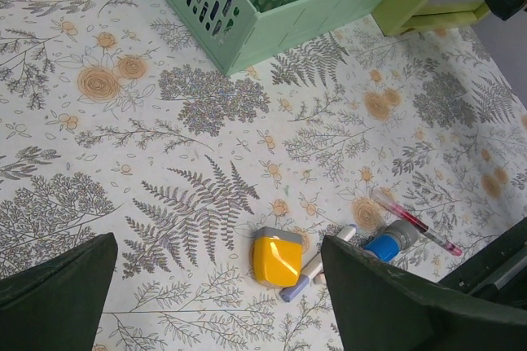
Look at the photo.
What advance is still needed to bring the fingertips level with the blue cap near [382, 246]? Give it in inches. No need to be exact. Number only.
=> 5
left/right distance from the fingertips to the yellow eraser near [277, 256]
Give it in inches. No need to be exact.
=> 2 right
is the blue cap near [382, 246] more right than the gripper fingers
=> yes
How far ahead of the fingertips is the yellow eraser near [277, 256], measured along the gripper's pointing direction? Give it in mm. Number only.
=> 86
